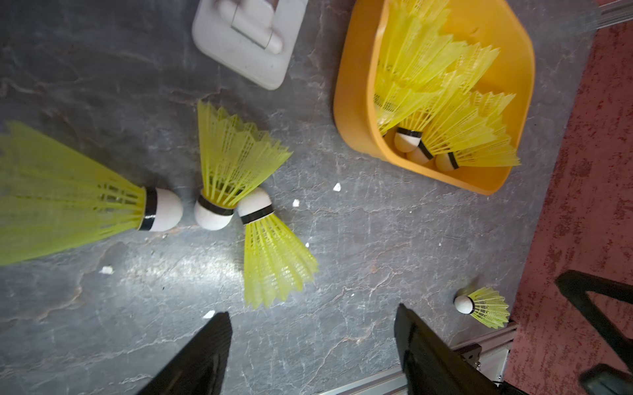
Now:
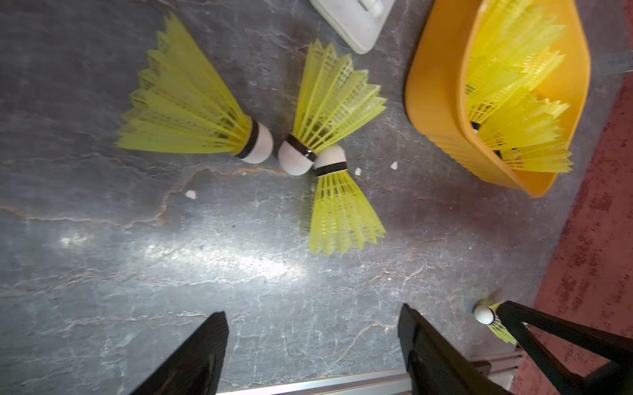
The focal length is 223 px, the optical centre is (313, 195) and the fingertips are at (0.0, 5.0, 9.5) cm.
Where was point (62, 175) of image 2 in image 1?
out of view
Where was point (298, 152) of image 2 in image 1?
[209, 210]
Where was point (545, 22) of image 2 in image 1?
[443, 41]
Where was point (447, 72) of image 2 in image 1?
[358, 99]
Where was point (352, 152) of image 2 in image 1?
[286, 185]
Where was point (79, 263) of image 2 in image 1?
out of view
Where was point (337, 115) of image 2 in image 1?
[236, 174]
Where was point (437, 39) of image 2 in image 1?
[351, 61]
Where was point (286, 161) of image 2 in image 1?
[201, 220]
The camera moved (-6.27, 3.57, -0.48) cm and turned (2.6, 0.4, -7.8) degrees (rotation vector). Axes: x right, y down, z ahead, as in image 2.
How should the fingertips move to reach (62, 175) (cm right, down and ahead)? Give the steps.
Match in image 1: out of view, so can't triangulate
Depth by eye ≈ 12.2 cm
Right of the camera = (x − centre x) × depth ÷ focal length = (62 − 313) × 12.2 ÷ 223 = -13.7 cm
Down from the camera = (y − centre y) × depth ÷ focal length = (175 − 195) × 12.2 ÷ 223 = -1.1 cm
From the fingertips = (right, down, depth) − fingertips = (-13.7, -1.1, 12.2) − (0.0, 5.0, 9.5) = (-13.7, -6.1, 2.7) cm
Is that point where the fingertips would close? no
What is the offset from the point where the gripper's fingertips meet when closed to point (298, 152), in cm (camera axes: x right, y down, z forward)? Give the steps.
Match in image 1: (209, 210)
Lens distortion: small
Corrected for the turn = (209, 210) rotated by (-2.6, -0.4, 7.8) degrees = (205, 206)
Parallax in x = 205 − 298 = -93 px
Pixels from centre = 205 − 313 = -108 px
Depth = (focal length × move right − pixels from centre × move ahead) ÷ parallax = (223 × (-6.27) − (-108) × (-0.48)) ÷ (-93) = (-1398.21 − 51.84) ÷ (-93) = -1450.05 ÷ (-93) = 15.6 cm
Right of the camera = (x − centre x) × depth ÷ focal length = (298 − 313) × 15.6 ÷ 223 = -1.0 cm
Down from the camera = (y − centre y) × depth ÷ focal length = (152 − 195) × 15.6 ÷ 223 = -3.0 cm
From the fingertips = (right, down, depth) − fingertips = (-1.0, -3.0, 15.6) − (0.0, 5.0, 9.5) = (-1.0, -8.0, 6.1) cm
Is that point where the fingertips would close? no
